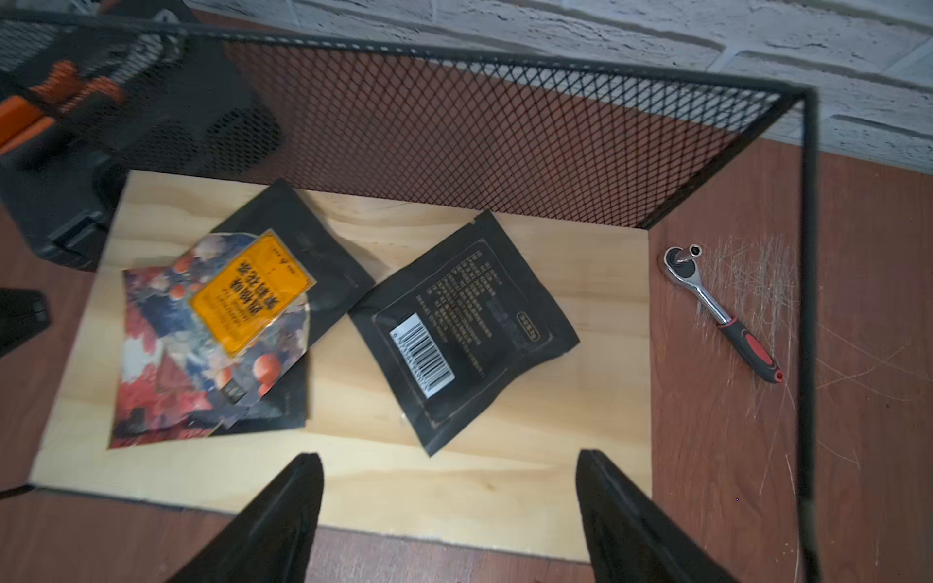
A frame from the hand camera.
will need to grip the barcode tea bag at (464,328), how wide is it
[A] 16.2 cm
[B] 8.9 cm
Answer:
[B]
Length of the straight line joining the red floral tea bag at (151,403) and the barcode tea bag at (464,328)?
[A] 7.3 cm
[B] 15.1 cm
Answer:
[B]
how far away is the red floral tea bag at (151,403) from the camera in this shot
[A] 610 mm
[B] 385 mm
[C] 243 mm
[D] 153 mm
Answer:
[D]
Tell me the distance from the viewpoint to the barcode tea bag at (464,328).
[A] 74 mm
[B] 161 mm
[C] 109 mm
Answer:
[B]
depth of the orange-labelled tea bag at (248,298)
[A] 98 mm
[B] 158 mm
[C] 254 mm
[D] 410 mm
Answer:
[B]
